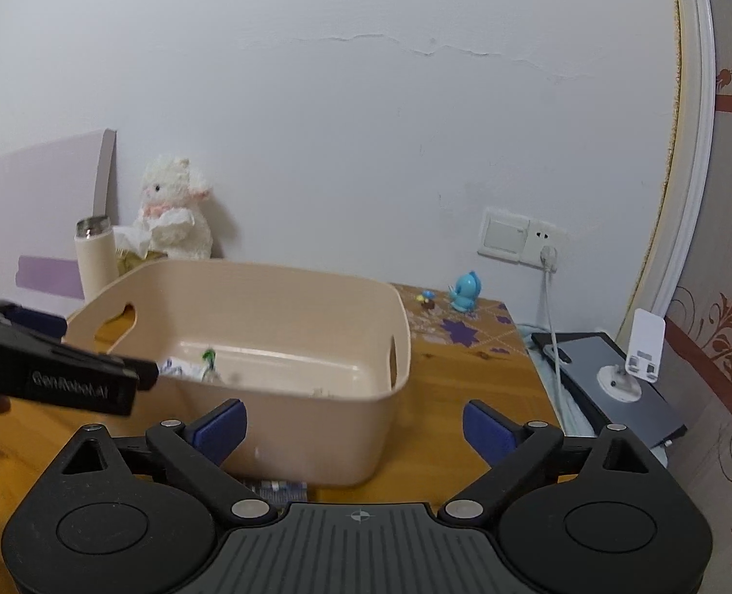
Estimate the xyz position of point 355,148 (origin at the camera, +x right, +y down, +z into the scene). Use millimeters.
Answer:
(-17, -261, 596)

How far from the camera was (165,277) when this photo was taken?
384 mm

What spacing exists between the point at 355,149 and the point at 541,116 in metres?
0.342

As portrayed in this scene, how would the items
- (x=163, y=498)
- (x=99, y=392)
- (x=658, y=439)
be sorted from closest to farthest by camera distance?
(x=163, y=498) → (x=99, y=392) → (x=658, y=439)

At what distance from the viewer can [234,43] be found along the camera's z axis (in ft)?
1.692

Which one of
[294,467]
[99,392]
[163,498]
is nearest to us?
[163,498]

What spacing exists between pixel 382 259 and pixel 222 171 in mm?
354

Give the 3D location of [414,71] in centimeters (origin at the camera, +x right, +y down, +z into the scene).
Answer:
(8.2, -38.6, 52.7)

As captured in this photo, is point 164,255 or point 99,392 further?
point 164,255

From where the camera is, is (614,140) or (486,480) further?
(614,140)

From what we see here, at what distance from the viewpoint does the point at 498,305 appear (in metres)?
0.662

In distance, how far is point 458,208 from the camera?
2.048 feet

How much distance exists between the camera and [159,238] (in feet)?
1.761

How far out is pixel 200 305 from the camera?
0.406 metres

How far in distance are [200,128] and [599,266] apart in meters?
0.843

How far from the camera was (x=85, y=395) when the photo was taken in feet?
0.408

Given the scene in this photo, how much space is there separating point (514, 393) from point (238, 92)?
671mm

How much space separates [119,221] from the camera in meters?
0.684

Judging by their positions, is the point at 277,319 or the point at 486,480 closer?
the point at 486,480

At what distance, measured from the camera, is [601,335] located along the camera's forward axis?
0.672 m

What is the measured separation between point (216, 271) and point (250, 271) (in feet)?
0.141

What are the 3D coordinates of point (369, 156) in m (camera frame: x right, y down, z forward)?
(0.006, -0.247, 0.600)

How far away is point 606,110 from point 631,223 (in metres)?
0.237
